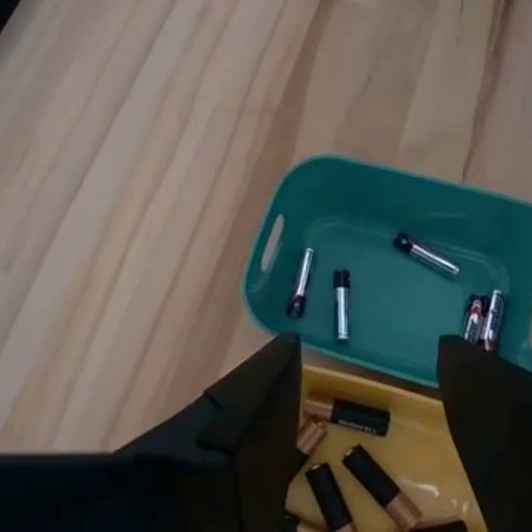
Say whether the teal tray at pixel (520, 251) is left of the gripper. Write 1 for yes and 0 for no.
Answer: 0
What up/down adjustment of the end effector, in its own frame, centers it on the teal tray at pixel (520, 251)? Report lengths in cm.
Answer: 2.7 cm down
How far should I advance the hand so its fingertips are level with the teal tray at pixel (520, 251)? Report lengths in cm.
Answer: 16.2 cm
